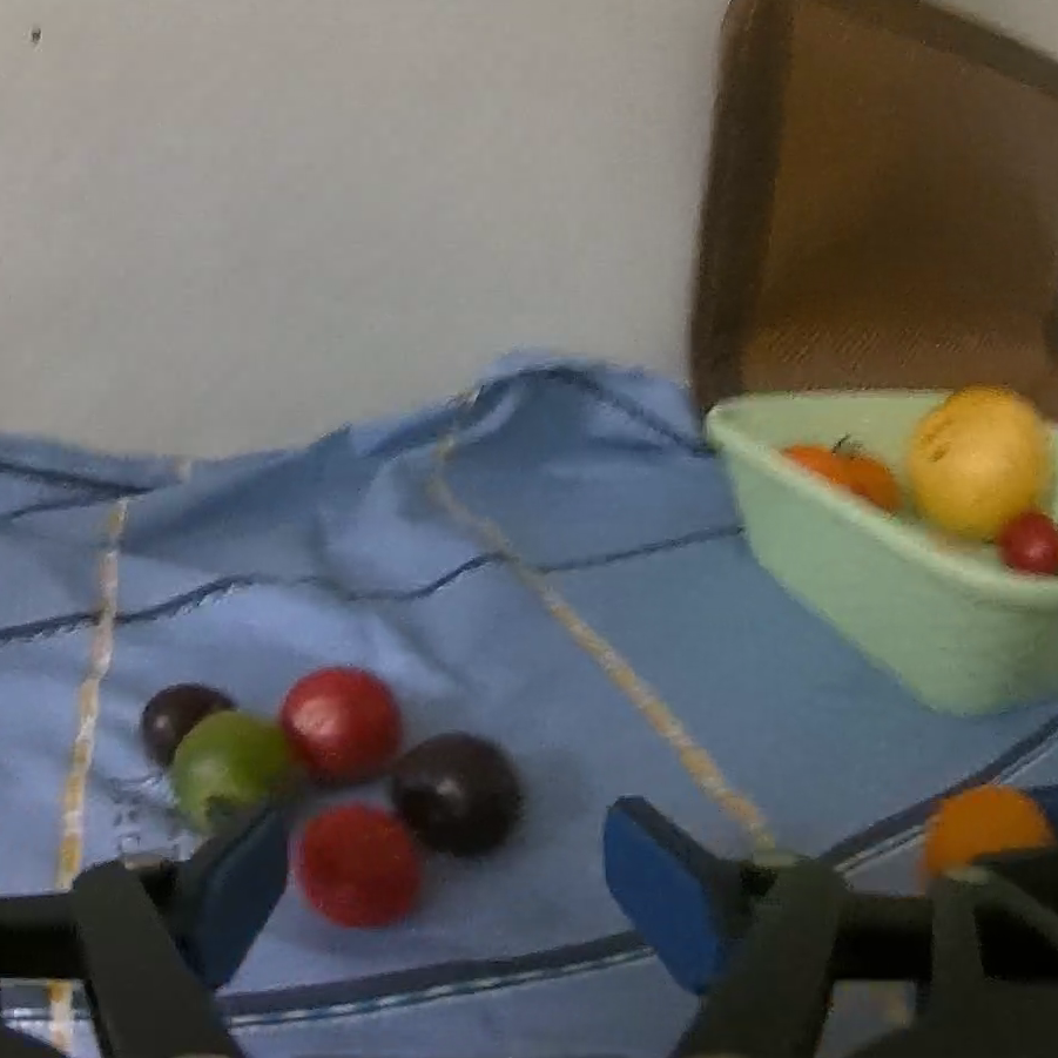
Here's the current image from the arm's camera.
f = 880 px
If the robot pushed the small red fruit near (342, 721) sideways toward the yellow fruit near (981, 445), would it push to the left or right, as seen by the camera?
A: right B: left
A
Counting the green fruit near (231, 763) and the yellow fruit near (981, 445), how many lie further right in the image than the yellow fruit near (981, 445): one or none?
A: none B: one
A
Cutting a taut straight cable from the camera to each object, which object, the yellow fruit near (981, 445) or the green fruit near (231, 763), gets the shorter cable?
A: the green fruit B: the yellow fruit
A
